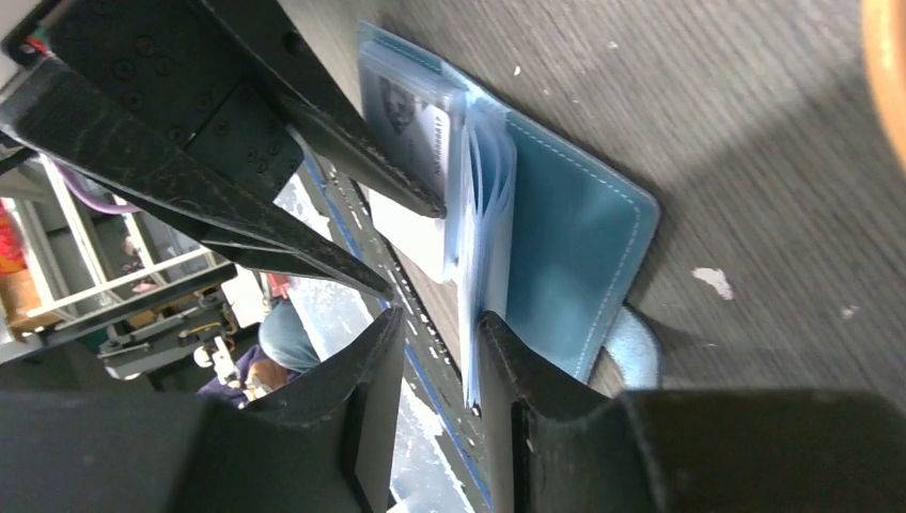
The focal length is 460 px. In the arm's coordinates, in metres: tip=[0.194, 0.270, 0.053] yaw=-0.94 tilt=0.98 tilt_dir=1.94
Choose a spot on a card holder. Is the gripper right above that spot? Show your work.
Card holder: at (587, 214)
Where the gripper would land: (502, 286)
Gap right in the image ~ 0.020 m
Gap up in the image ~ 0.036 m
Image right, in the arm's axes = (cos(yaw), sin(yaw)) = (cos(-0.94), sin(-0.94)) = (0.590, -0.808)
Image up, in the arm's axes = (-sin(yaw), cos(yaw)) = (0.808, 0.590)
Move = gap right * image right + gap up * image up = 0.020 * (0.590, -0.808) + 0.036 * (0.808, 0.590) = (0.041, 0.005) m
Goal = tip + move = (0.194, 0.270) + (0.041, 0.005) = (0.235, 0.275) m
Distance to move = sqrt(0.041**2 + 0.005**2) = 0.041 m
Lined up (within 0.02 m)? 0.041 >= 0.02, so no
